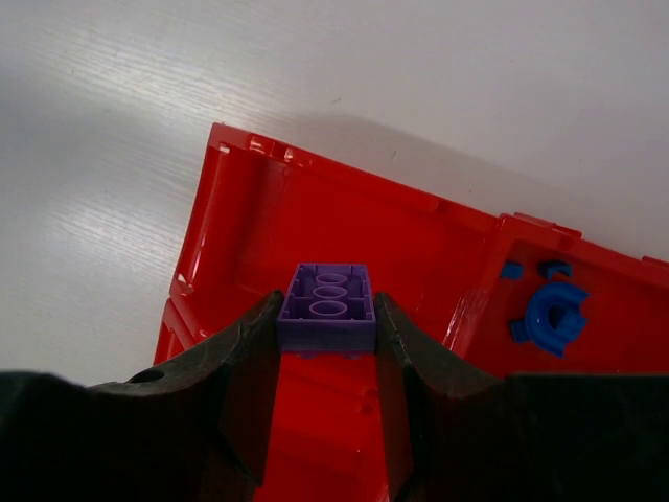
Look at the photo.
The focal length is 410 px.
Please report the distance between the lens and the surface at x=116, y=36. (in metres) About 0.277 metres.
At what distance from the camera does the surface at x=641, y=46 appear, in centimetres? About 26.0 centimetres.
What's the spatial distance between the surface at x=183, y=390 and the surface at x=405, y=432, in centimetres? About 3.7 centimetres.
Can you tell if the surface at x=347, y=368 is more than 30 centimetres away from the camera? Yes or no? No.
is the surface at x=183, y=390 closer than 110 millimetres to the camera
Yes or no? Yes.
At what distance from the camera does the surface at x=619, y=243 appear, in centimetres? About 28.4 centimetres.
